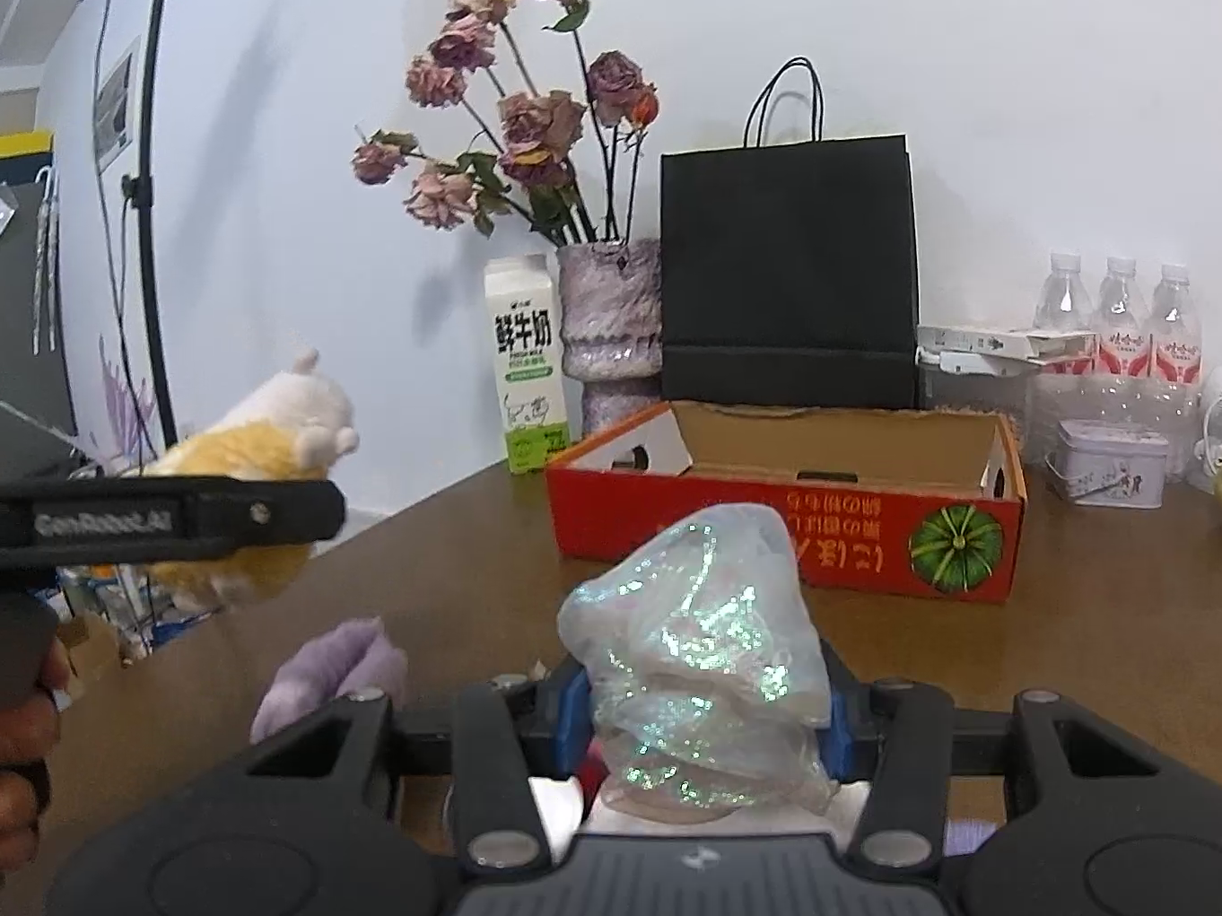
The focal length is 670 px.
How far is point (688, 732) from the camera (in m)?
0.11
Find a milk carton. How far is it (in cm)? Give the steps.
Location: (520, 365)
Endpoints: (494, 368), (560, 360)
Span in the image = √((560 - 494)² + (368 - 360)²) = 66 px
Real span ≈ 7.1 cm
Distance = focal length × real span / span in the image = 670 × 7.1 / 66 = 72.1 cm
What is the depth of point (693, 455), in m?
0.68
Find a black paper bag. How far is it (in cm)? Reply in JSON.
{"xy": [786, 270], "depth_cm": 59.5}
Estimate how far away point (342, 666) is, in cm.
26.2
